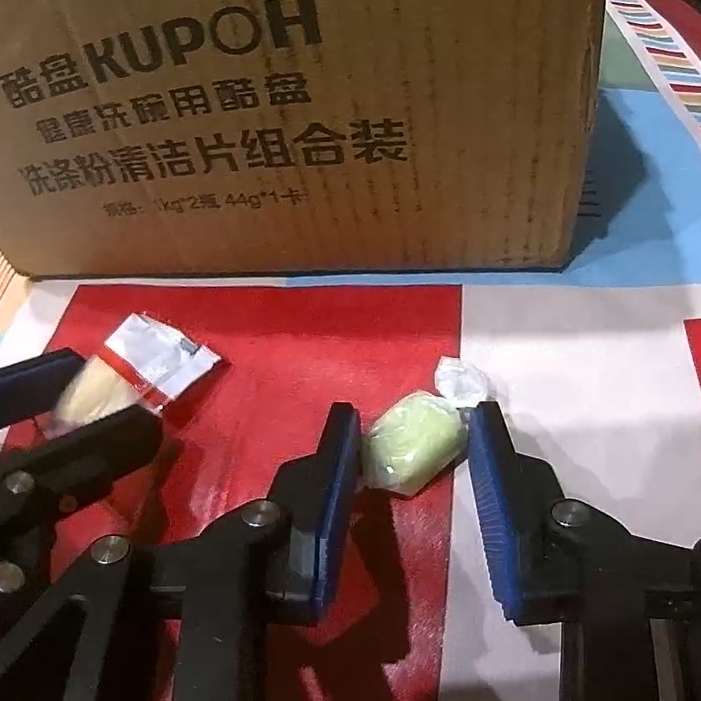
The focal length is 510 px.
Does the width of the pale green snack located at (417,435) exceed 3 centimetres?
1: Yes
2: No
2
The length of the pale green snack located at (417,435) is what?
1: 12.2 centimetres
2: 5.9 centimetres
3: 2.9 centimetres
4: 25.0 centimetres
3
camera to the cardboard box located at (288,12) distance pls
1: 9.8 centimetres
2: 7.0 centimetres
1
What's the z-distance of the pale green snack located at (417,435) from the camera?
1: 11.8 centimetres
2: 7.0 centimetres
3: 20.1 centimetres
1
